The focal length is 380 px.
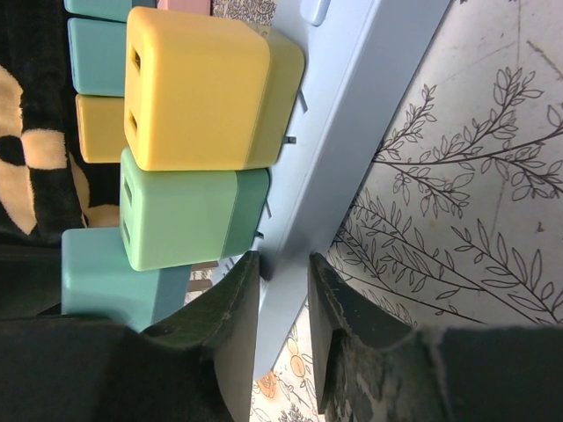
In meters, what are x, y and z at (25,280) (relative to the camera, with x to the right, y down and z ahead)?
(-0.103, 0.028, 0.152)

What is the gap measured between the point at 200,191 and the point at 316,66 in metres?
0.05

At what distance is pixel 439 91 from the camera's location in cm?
10.7

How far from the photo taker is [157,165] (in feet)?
0.35

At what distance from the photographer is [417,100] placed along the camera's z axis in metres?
0.11

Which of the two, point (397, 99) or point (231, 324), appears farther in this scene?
point (397, 99)

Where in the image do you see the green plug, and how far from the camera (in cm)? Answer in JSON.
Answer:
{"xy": [184, 221], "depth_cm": 12.5}

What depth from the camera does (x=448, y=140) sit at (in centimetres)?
10.6

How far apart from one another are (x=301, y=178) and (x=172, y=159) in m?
0.04

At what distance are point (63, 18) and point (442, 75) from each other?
35.7 cm

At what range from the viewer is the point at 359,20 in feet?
0.31

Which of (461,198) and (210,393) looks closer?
(210,393)

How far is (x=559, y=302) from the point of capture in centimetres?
8.6

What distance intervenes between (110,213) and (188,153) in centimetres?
31.7

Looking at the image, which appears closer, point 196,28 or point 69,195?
point 196,28

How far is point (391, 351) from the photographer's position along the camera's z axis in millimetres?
41

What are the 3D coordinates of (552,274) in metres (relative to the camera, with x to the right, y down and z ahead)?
(0.063, 0.015, 0.087)

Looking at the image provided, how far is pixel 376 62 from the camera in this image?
0.10 metres
